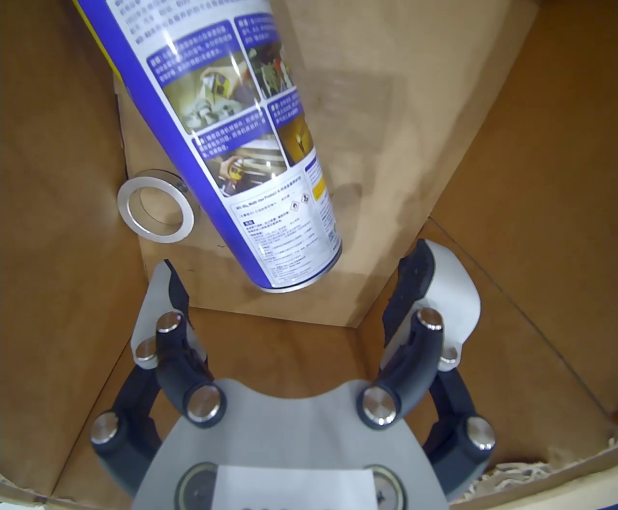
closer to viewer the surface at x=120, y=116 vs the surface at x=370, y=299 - the surface at x=120, y=116
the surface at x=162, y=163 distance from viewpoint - 14.9 cm
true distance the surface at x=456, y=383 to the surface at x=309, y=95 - 14.9 cm
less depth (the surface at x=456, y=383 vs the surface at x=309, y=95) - the surface at x=456, y=383
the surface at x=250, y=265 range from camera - 11.8 cm
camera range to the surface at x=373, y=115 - 13.4 cm
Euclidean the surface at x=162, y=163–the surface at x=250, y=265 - 9.6 cm
